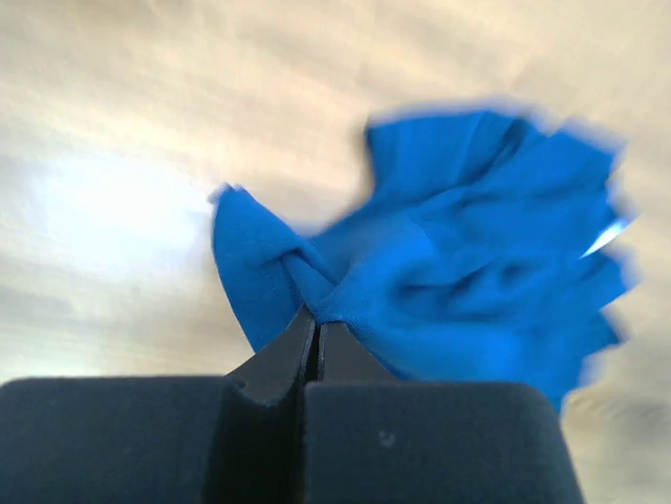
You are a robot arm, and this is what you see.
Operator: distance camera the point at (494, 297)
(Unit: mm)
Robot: Around 317 mm.
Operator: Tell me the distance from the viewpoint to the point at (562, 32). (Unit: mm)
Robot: Around 390 mm.
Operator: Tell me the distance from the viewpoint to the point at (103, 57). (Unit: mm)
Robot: Around 256 mm.
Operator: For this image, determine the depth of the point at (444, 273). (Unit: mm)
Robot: Around 304 mm.
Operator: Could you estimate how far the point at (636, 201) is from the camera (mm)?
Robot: Around 412 mm.
